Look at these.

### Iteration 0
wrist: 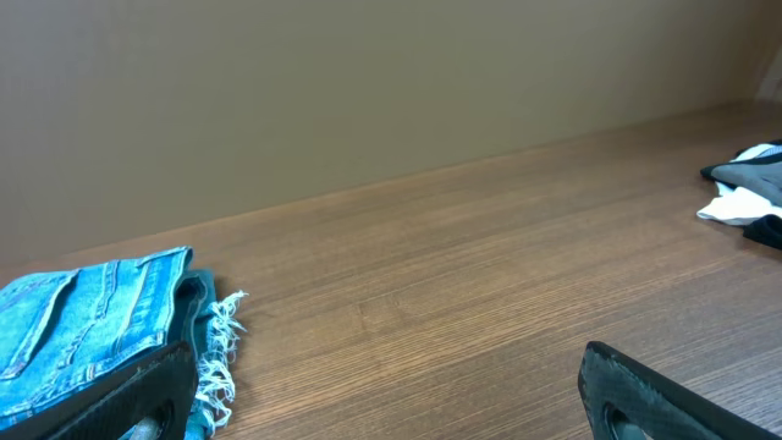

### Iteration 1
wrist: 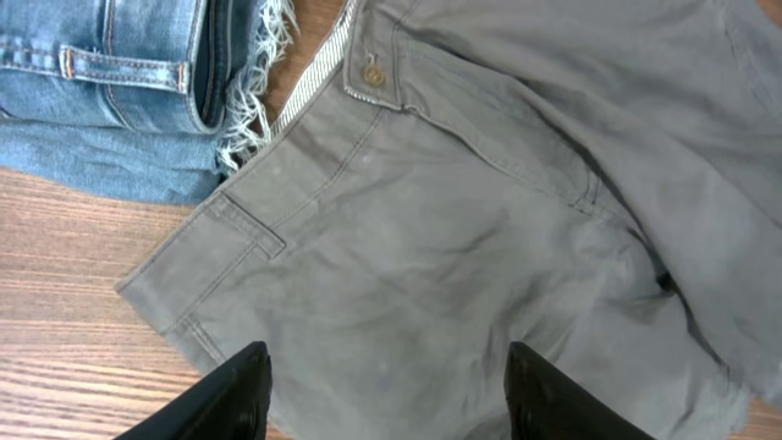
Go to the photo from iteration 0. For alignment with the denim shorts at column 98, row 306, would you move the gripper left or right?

left

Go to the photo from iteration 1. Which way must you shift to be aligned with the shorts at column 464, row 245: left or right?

right

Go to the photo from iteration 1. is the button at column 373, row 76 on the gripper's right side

No

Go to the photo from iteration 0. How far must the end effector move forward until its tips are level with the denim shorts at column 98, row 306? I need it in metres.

0.205

